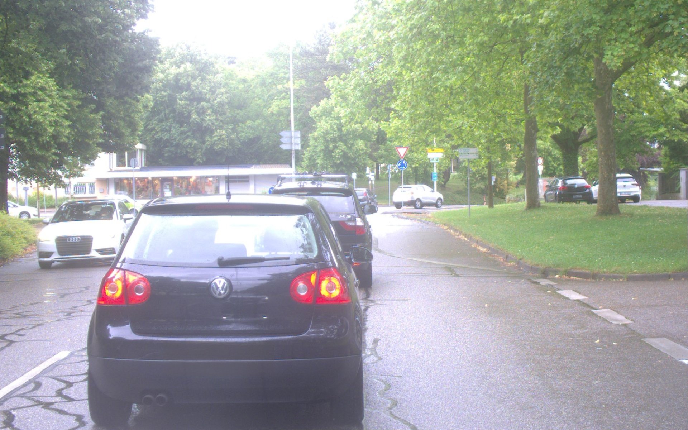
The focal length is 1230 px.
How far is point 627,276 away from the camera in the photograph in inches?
795

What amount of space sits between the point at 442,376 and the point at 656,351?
102 inches

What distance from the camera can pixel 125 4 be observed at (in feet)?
86.6

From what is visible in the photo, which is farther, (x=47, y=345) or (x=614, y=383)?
(x=47, y=345)

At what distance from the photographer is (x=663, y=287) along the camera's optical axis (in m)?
18.0

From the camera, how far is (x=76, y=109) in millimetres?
52468

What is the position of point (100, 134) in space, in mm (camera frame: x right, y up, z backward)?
(-11145, 3516, -56745)

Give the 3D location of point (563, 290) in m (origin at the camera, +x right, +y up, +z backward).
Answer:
(3.34, -1.20, -18.48)

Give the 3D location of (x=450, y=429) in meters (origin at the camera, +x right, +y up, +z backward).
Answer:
(0.70, -1.40, -7.95)

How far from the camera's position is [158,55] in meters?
29.9

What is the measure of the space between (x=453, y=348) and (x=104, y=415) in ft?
16.5

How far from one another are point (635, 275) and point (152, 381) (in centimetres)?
1421

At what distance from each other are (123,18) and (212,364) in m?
20.7

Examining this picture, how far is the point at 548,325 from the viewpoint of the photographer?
13.7 metres

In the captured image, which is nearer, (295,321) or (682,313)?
(295,321)

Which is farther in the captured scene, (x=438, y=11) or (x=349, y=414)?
(x=438, y=11)

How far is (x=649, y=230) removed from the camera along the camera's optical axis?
29.4 m

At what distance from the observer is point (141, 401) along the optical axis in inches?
282

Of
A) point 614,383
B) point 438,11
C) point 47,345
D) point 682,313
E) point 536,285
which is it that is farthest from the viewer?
point 438,11

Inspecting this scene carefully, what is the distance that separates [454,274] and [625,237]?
25.2 ft

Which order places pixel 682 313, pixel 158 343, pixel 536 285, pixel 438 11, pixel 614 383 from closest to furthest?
pixel 158 343
pixel 614 383
pixel 682 313
pixel 536 285
pixel 438 11

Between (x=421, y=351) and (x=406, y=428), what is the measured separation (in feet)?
12.0

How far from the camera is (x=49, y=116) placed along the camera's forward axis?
48543mm
